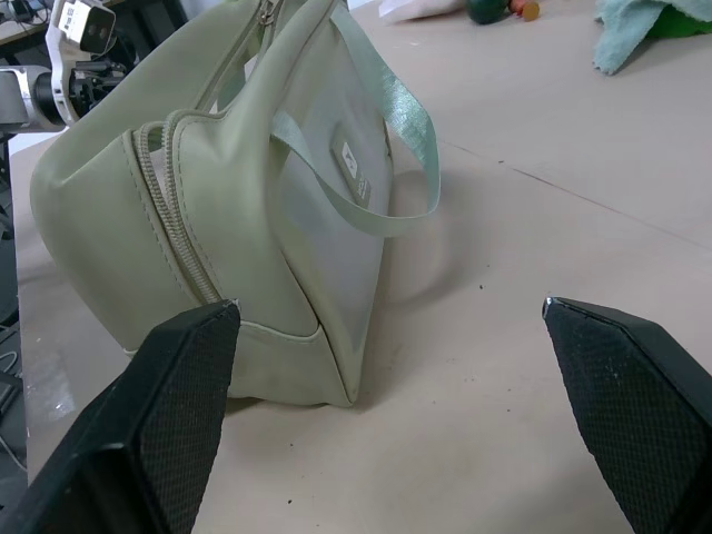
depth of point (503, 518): 15.3 cm
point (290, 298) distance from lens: 16.6 cm
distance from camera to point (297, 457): 19.6 cm
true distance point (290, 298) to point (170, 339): 9.3 cm
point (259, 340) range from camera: 18.0 cm
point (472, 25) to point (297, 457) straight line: 58.3 cm
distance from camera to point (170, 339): 7.4 cm
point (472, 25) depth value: 57.3 cm
